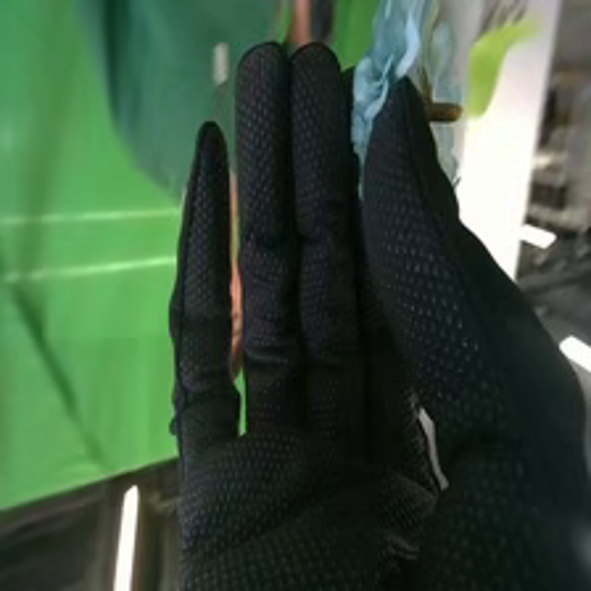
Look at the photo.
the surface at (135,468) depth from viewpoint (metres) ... 1.4
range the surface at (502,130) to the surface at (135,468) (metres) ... 3.1
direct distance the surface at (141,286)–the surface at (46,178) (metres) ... 0.4
